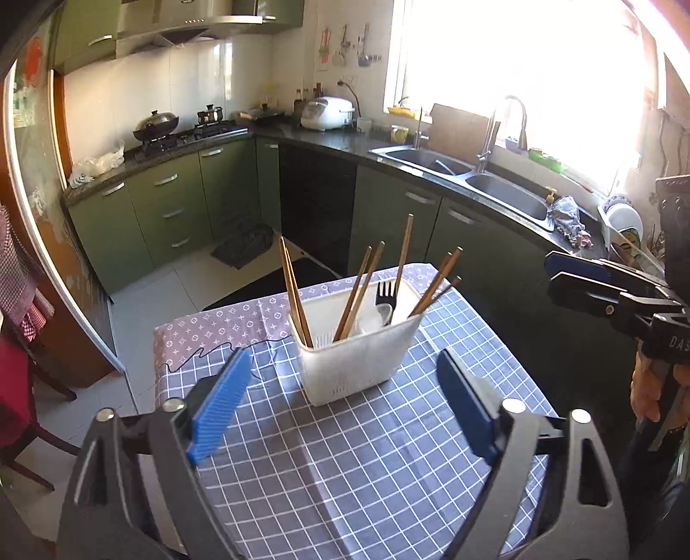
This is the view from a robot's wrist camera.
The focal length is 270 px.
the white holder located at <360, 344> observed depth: 26 cm
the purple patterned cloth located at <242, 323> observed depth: 44 cm
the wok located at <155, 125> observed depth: 106 cm
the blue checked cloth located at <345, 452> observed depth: 29 cm
